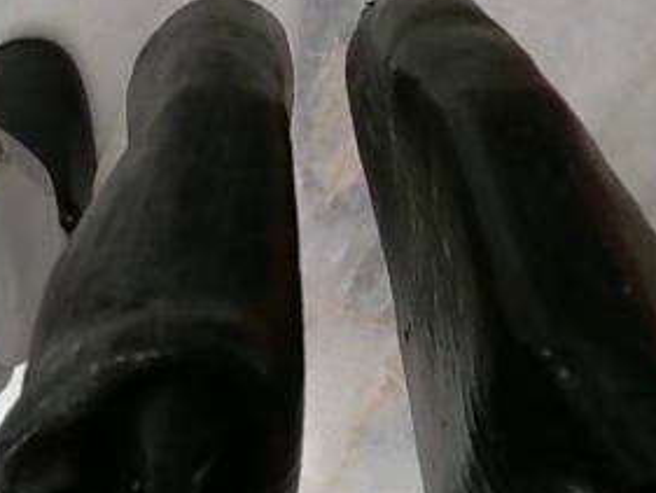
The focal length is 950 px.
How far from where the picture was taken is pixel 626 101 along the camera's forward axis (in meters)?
0.738

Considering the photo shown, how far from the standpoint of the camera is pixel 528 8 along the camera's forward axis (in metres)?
0.697

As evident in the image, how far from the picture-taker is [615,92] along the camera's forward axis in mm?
733

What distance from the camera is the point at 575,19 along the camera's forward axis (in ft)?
2.323

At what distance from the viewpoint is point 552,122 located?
0.077m

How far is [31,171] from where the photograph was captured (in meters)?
0.398

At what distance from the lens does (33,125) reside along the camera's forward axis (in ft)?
1.894

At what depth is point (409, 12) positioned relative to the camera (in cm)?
9.0
